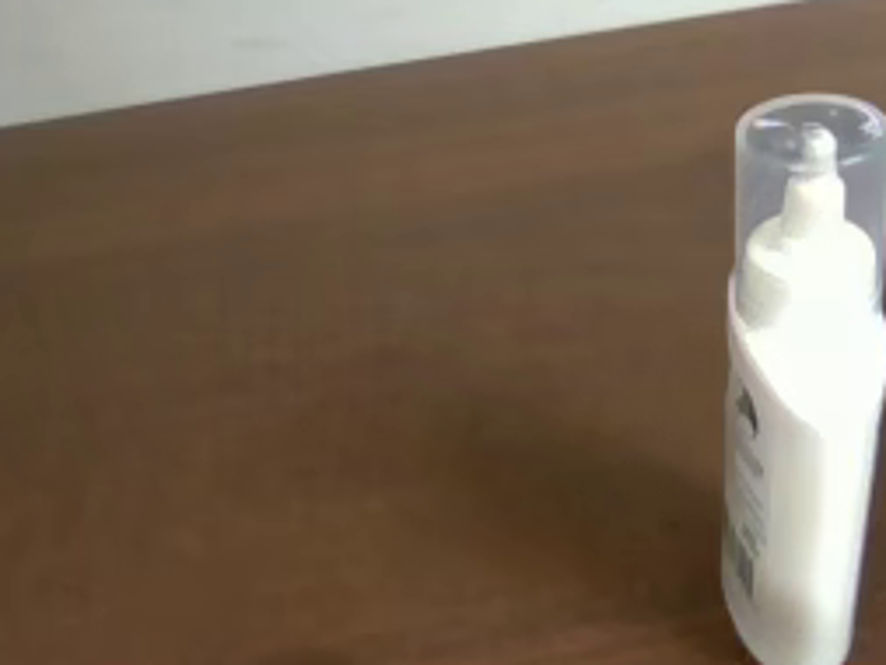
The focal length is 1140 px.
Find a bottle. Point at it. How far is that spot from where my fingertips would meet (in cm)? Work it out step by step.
Where the fingertips would meet: at (390, 661), depth ≈ 9.5 cm
Bottle: at (807, 330), depth ≈ 22.5 cm
Forward = object depth - fingertip depth = 22.5 - 9.5 = 13.0 cm
Right of the fingertips ≈ 8.1 cm
Down from the fingertips ≈ -1.9 cm
Total distance = √(forward² + right² + down²) = √(13.0² + 8.1² + (-1.9)²) = 15.4 cm
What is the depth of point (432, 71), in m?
0.615
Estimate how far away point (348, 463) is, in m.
0.364
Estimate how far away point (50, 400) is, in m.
0.414
